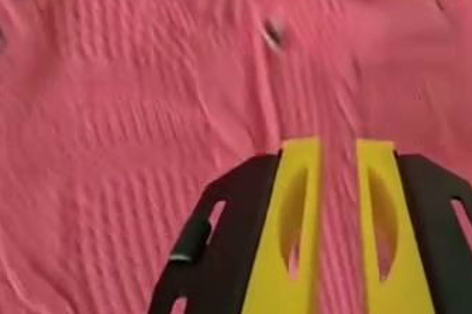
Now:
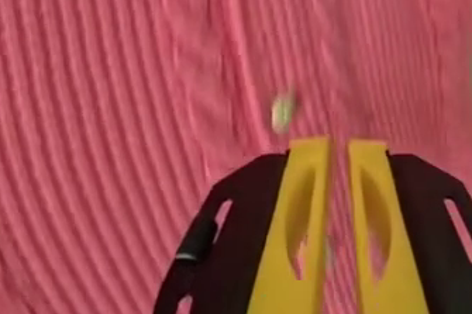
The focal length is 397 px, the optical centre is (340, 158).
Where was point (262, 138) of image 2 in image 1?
out of view
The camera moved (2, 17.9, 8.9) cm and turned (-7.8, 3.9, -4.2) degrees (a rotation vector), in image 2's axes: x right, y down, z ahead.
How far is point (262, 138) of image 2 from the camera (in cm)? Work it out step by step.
In image 1: out of view, so can't triangulate
Estimated depth: about 20.2 cm
